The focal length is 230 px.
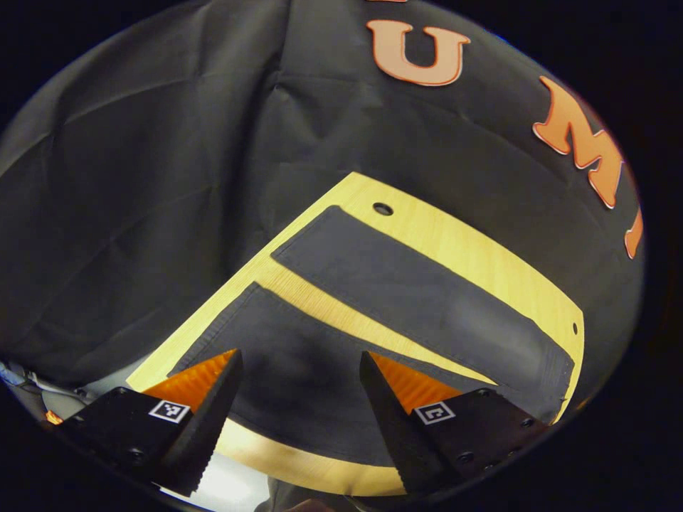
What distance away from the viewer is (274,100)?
1.758 feet

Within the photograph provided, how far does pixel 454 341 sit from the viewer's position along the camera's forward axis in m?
0.310

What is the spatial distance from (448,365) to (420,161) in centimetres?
60.8

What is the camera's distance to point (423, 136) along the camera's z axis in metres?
0.549

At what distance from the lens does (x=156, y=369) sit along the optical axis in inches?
7.22

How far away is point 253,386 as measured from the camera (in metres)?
0.201

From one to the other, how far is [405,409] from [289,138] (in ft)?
2.659

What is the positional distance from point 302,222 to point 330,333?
0.788 feet

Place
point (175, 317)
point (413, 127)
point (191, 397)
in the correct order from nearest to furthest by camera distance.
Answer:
point (191, 397) → point (413, 127) → point (175, 317)

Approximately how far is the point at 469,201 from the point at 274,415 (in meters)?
0.751

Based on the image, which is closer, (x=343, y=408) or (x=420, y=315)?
(x=343, y=408)

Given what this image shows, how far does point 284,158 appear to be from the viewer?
2.369 ft

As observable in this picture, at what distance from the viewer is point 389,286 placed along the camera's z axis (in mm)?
358

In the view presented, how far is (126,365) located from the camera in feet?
2.025

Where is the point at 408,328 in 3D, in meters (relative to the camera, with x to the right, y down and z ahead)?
(0.101, 0.118, 0.310)

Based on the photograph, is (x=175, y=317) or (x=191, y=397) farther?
(x=175, y=317)

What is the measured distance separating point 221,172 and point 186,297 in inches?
23.92

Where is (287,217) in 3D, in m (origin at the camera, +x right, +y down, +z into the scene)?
(-0.220, -0.185, 0.917)

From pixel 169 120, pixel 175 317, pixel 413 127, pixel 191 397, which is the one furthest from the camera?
pixel 175 317

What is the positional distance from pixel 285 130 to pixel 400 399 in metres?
0.804

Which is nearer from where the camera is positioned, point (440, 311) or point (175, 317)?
point (440, 311)

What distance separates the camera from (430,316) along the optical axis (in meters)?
0.336

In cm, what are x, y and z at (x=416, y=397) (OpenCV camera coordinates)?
(4.1, 7.7, 8.7)
